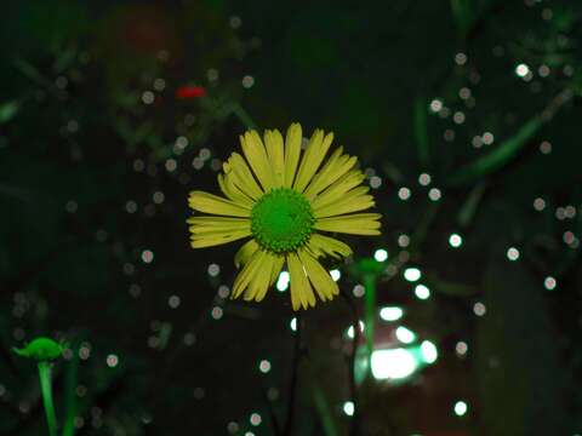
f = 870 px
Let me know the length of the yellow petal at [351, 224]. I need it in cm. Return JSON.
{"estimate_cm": 1.3}
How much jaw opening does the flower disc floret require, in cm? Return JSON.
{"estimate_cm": 1.3}
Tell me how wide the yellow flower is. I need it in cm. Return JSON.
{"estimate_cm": 3.4}
